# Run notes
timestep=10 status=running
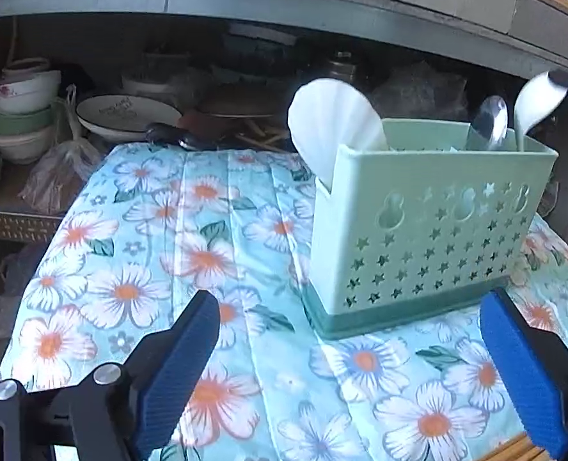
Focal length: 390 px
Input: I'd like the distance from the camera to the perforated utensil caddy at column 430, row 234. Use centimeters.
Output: 24.8
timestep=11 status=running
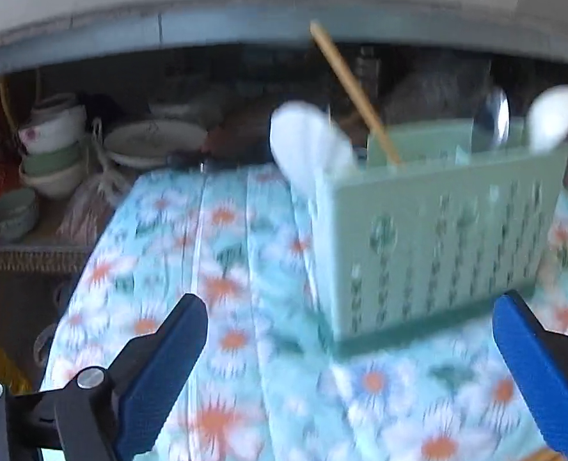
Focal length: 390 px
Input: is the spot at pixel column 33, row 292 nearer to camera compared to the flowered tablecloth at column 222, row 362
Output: Nope.
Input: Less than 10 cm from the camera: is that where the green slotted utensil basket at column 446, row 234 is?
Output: Nope.
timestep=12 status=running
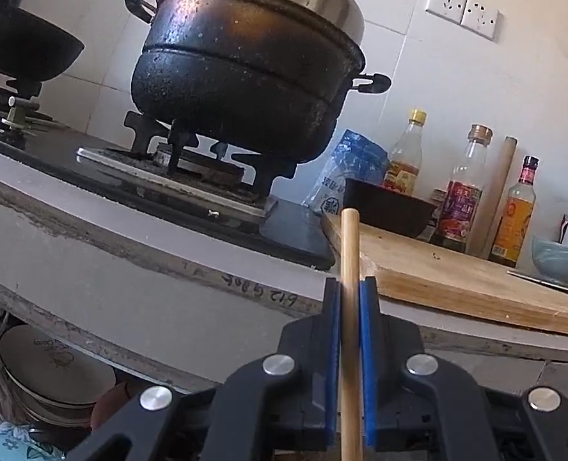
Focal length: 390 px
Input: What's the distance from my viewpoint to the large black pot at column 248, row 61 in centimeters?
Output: 35.5
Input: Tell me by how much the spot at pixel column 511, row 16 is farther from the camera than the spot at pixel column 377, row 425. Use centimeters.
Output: 62.7
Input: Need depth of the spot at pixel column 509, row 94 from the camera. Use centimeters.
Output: 71.9
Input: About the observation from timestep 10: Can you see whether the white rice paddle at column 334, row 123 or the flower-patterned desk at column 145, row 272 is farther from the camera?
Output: flower-patterned desk
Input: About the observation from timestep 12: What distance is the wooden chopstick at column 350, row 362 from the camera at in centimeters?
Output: 10.7
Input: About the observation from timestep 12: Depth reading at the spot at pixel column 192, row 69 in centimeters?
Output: 35.7
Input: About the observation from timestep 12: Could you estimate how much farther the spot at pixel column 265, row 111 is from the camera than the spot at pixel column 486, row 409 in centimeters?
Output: 31.4
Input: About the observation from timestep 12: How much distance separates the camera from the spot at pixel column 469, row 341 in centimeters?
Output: 20.5
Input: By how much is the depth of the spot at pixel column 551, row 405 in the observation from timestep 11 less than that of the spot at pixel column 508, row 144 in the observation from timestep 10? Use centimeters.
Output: 20.9
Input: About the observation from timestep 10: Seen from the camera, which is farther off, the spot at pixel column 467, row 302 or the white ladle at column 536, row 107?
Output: spot at pixel column 467, row 302
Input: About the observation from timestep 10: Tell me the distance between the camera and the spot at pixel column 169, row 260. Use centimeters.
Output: 30.3
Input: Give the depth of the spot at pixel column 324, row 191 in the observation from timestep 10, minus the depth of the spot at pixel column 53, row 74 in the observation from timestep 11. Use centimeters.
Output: -60.3
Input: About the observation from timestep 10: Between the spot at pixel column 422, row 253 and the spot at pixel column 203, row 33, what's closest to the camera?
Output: spot at pixel column 422, row 253
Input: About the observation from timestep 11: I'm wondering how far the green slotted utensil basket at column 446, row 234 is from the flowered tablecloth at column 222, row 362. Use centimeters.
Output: 17.2
